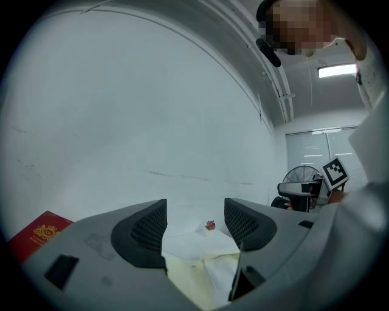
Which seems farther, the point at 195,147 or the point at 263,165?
the point at 263,165

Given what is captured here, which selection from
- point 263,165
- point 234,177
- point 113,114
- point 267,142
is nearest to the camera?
point 113,114

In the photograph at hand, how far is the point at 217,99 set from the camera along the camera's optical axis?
59.4 cm

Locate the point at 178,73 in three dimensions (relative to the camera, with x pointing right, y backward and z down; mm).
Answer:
(-94, -416, -463)

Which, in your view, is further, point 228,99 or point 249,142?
point 249,142

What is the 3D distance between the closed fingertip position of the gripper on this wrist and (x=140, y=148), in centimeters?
30.2

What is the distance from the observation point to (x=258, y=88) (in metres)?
1.529

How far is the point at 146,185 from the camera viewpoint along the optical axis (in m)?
0.314

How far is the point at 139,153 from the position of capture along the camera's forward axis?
1.004 feet

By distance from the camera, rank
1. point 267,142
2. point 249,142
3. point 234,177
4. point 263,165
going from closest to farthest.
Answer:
point 234,177
point 249,142
point 263,165
point 267,142

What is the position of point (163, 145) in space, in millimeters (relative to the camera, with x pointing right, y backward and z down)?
(-133, -363, -39)

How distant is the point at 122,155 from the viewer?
273 millimetres

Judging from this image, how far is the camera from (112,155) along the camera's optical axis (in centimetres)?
25.2

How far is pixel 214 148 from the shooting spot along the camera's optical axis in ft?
1.768

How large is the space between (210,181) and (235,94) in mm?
856

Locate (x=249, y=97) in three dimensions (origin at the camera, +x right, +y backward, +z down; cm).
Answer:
(73.1, -100.6, -77.5)

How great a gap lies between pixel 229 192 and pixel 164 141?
54.7cm

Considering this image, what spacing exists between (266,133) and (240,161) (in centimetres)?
113.6

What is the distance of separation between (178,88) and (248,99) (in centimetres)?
103.8

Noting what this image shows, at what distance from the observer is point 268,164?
1298mm

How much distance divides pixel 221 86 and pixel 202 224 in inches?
39.63

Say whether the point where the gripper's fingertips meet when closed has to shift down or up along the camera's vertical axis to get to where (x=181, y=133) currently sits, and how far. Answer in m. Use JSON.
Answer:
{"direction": "up", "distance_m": 0.151}

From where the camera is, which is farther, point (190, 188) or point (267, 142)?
point (267, 142)

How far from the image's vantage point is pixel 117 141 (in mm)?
262

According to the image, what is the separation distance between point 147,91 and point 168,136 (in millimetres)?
227

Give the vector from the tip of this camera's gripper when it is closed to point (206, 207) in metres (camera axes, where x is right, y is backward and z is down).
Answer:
(0.057, -0.369, 0.250)

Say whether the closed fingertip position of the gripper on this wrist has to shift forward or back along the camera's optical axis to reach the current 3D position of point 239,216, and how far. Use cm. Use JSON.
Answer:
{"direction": "back", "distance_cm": 4.6}
